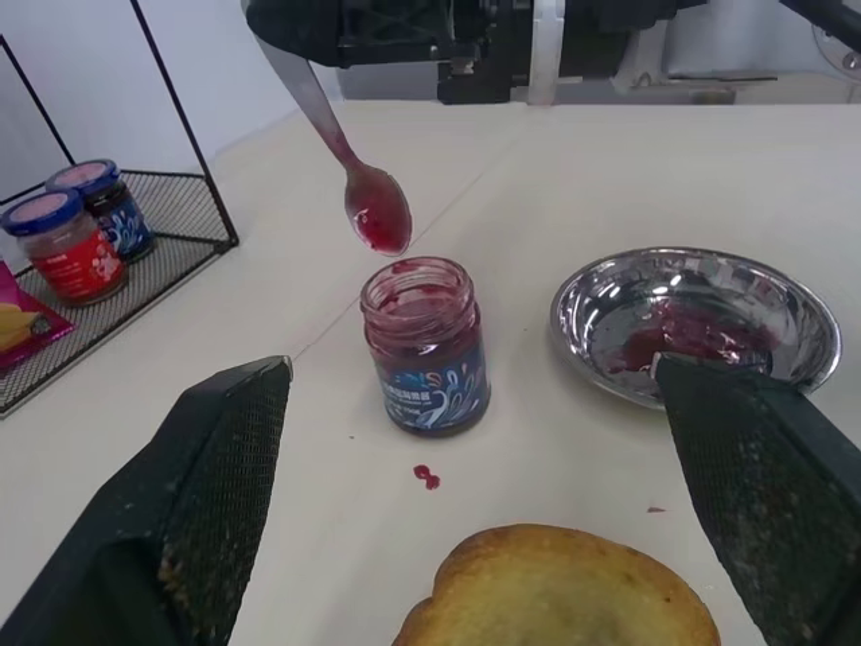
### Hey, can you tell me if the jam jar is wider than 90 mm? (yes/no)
no

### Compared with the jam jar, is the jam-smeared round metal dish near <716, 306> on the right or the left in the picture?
right

